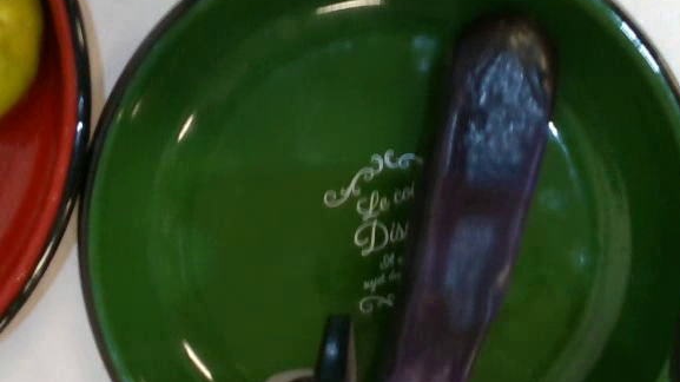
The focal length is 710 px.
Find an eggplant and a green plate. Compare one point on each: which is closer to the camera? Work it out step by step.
Eggplant: at (476, 221), depth ≈ 25.2 cm
Green plate: at (236, 221), depth ≈ 28.1 cm
Compare the depths: 25.2 < 28.1
Answer: eggplant
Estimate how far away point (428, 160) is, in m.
0.265
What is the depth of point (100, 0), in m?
0.278
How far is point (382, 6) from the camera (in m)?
0.273
